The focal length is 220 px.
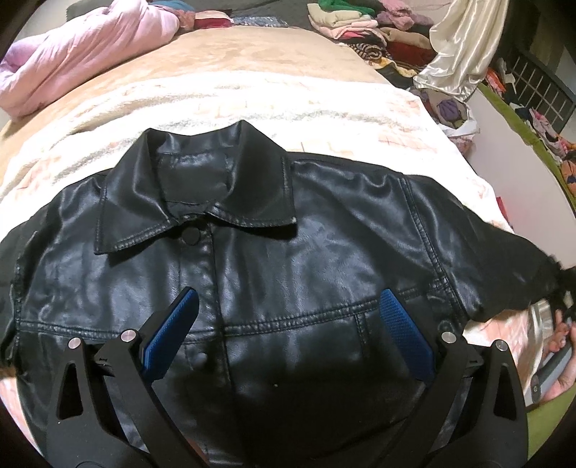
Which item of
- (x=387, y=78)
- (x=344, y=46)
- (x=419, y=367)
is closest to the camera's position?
(x=419, y=367)

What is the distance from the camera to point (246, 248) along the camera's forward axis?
0.170 meters

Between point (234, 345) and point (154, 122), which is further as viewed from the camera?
point (154, 122)

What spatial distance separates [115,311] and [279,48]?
0.864 meters

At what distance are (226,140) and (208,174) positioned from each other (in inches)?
2.20

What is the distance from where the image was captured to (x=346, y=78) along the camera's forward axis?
19.04 inches

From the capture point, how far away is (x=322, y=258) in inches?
6.91

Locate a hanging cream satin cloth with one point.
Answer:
[464,47]

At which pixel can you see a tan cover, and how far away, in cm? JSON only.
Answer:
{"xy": [223, 54], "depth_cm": 48.6}

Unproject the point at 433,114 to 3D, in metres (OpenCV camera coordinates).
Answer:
(0.876, -0.701, 0.989)

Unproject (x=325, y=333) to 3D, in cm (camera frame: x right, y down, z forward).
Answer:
(2.7, 7.4, 14.7)

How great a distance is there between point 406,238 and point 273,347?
0.488ft

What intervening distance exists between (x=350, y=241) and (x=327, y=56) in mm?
780

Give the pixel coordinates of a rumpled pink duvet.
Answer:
[83,54]

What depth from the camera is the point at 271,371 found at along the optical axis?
0.128m

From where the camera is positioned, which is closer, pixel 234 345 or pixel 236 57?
pixel 234 345

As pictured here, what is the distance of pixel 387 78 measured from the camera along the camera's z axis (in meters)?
1.095

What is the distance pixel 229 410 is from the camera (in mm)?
108

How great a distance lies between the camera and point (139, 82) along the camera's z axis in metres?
0.295

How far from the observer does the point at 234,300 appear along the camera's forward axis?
0.488 ft
